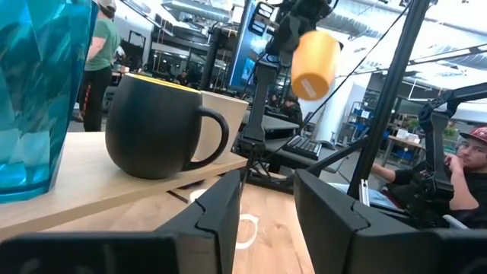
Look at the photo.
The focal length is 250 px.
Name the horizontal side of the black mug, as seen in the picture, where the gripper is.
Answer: right
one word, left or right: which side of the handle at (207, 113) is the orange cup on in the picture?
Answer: right
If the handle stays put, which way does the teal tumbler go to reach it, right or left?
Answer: right
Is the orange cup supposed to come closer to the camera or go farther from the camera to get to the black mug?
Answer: closer
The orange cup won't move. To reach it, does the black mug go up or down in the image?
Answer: up
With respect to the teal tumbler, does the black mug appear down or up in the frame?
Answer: down
